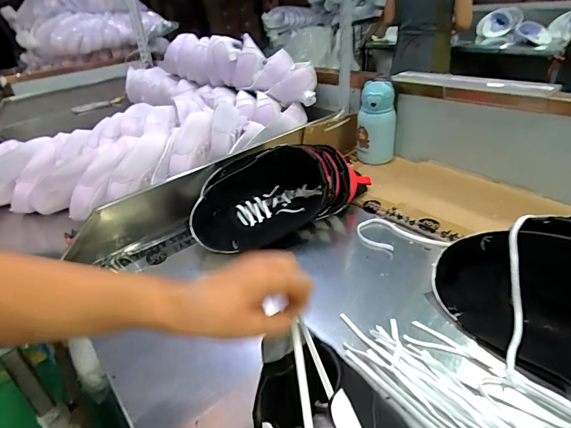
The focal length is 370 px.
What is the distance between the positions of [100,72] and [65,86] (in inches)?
6.42

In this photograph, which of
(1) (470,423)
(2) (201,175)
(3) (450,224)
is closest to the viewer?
(1) (470,423)

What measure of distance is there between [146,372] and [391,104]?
66.7cm

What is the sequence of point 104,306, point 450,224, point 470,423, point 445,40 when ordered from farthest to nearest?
point 445,40, point 450,224, point 470,423, point 104,306

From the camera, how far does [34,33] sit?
1604 millimetres

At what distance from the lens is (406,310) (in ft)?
1.620

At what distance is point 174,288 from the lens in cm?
30.9

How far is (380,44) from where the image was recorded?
2.565m

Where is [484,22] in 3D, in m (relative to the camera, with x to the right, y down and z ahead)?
(1.246, -1.201, 2.290)

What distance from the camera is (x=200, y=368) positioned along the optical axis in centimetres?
43.4

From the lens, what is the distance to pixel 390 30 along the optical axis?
2367 millimetres

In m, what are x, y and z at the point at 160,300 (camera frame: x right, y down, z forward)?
(-0.103, 0.070, 0.305)

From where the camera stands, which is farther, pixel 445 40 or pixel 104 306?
pixel 445 40

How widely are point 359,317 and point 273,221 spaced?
240mm

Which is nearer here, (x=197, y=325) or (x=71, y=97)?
(x=197, y=325)

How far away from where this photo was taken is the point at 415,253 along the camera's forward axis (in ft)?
1.956

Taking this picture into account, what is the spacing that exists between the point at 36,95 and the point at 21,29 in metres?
0.314

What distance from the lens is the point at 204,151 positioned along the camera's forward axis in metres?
0.790

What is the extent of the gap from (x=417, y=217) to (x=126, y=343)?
0.494 metres

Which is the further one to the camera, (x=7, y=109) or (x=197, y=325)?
(x=7, y=109)

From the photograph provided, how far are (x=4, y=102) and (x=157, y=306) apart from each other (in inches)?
65.47

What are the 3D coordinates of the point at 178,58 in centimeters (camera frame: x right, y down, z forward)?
(-36.5, -53.0, 122.6)

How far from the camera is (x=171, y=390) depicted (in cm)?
42.1
